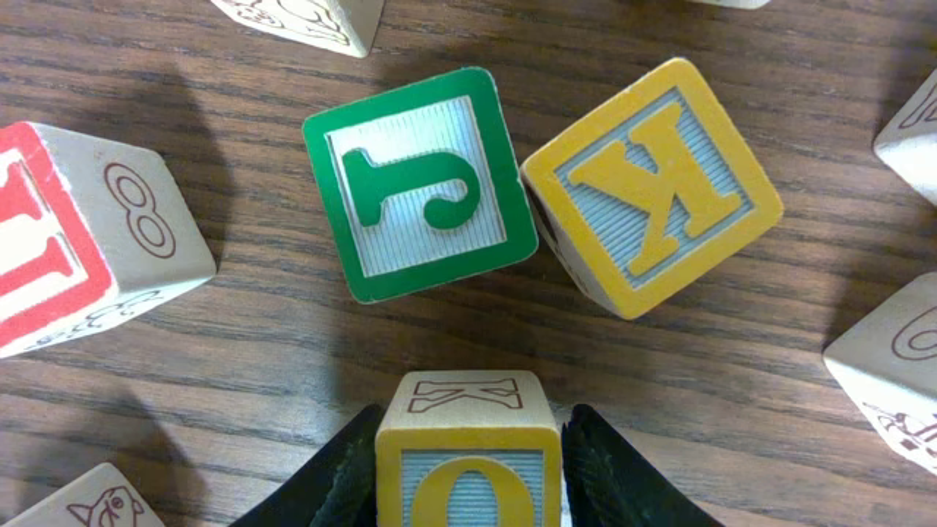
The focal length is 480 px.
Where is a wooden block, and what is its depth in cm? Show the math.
Location: (470, 456)
Edges: (376, 448), (560, 448)
Size in the image = 560 - 376 = 184 px
True size ≈ 2.9 cm
Depth = focal length * true size / size in the image = 480 * 2.9 / 184 = 7.6 cm
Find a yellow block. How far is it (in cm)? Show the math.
Location: (649, 182)
Edges: (593, 112), (701, 274)
Size in the image = sqrt((701 - 593)^2 + (274 - 112)^2) = 195 px
True size ≈ 3.0 cm
Depth = focal length * true size / size in the image = 480 * 3.0 / 195 = 7.4 cm
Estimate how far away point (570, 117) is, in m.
0.101
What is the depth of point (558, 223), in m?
0.073
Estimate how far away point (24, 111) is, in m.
0.102
